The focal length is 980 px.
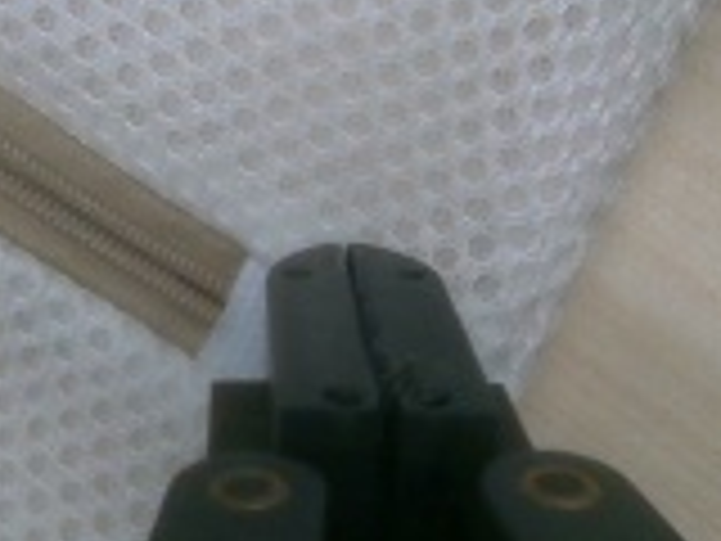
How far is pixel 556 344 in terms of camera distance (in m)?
0.103

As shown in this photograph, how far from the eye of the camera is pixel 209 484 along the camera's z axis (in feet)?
0.216

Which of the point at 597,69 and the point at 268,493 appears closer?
the point at 268,493

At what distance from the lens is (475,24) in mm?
96

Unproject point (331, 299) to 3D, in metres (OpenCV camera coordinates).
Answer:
(-0.003, 0.002, 0.084)

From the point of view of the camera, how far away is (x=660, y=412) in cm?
11.3

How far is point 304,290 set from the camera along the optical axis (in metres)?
0.086

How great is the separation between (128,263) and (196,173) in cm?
1.1

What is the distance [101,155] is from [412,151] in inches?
1.20

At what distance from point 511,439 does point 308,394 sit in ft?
0.051

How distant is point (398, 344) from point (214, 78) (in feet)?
0.112

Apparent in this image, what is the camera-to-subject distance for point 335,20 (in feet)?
0.312

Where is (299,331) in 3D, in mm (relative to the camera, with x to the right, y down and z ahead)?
(-5, 5, 80)

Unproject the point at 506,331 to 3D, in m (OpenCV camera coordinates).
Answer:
(0.014, 0.006, 0.095)

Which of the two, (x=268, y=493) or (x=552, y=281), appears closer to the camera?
(x=268, y=493)

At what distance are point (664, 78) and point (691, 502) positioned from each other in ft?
0.153

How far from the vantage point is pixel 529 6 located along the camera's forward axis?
10.7cm

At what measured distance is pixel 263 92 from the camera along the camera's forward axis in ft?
0.310

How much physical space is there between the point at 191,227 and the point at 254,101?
1.4 centimetres

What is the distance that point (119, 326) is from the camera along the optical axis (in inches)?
3.64

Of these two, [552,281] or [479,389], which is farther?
[552,281]
